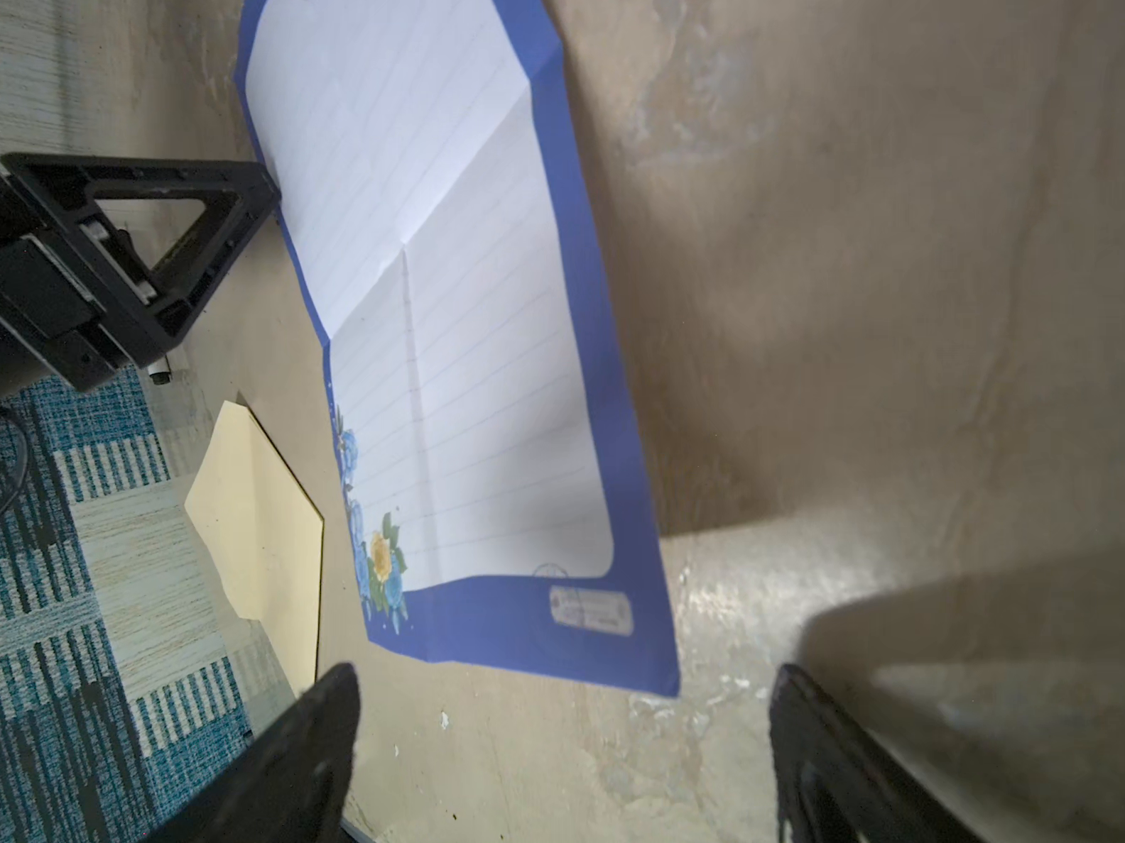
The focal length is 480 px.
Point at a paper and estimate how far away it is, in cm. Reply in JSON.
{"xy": [254, 516], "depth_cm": 37.6}
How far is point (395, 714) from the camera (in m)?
0.26
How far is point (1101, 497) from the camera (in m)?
0.07
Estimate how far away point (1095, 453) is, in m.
0.07
